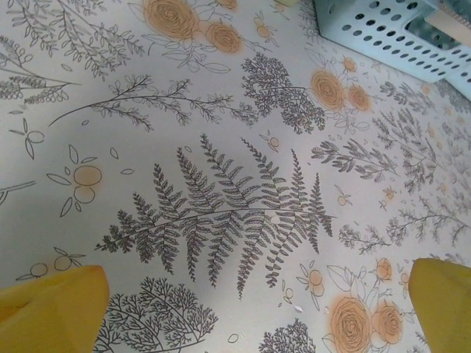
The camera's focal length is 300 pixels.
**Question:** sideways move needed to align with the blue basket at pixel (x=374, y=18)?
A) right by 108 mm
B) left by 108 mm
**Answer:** A

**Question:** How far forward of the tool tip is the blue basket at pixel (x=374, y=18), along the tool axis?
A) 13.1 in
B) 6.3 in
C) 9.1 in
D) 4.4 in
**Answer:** C

